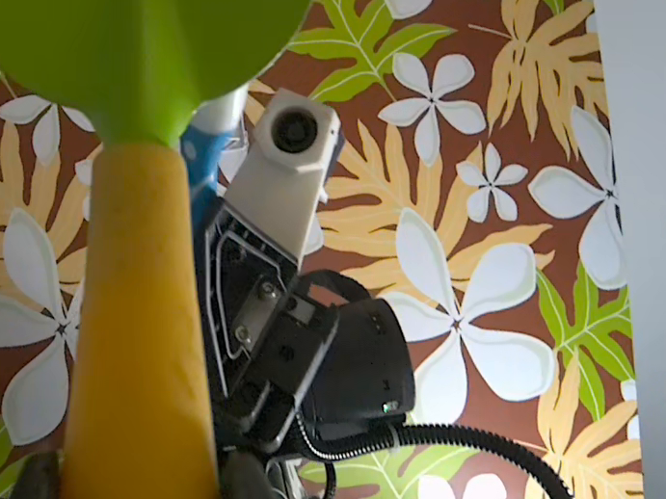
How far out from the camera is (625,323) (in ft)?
3.419

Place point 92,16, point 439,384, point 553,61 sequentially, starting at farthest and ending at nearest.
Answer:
point 553,61
point 439,384
point 92,16

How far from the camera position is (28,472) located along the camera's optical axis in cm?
8.7

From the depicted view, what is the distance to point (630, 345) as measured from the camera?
1045mm

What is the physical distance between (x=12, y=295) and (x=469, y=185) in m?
0.616

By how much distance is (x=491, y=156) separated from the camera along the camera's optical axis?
38.20 inches

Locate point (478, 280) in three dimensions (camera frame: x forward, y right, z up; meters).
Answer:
(0.964, 0.174, -0.030)

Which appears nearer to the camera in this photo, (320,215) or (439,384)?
(320,215)

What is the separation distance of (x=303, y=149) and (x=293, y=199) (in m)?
0.023

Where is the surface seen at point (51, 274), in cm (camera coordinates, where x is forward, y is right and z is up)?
(76.5, -34.6, -3.4)

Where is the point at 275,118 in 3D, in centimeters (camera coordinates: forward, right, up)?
(31.5, -2.8, 5.9)

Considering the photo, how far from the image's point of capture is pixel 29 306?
0.756 metres

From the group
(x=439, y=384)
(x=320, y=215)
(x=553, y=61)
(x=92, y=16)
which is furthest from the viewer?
(x=553, y=61)

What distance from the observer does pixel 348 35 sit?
89.6 cm

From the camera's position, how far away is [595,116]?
1.031 metres

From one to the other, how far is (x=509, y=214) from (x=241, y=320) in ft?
2.498

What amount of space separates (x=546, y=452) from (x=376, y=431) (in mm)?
688

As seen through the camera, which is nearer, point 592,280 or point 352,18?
point 352,18

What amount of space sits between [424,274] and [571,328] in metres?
0.209

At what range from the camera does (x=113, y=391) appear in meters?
0.089

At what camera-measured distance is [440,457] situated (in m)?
0.947

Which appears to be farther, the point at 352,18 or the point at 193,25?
the point at 352,18

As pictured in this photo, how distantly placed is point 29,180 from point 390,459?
22.08 inches
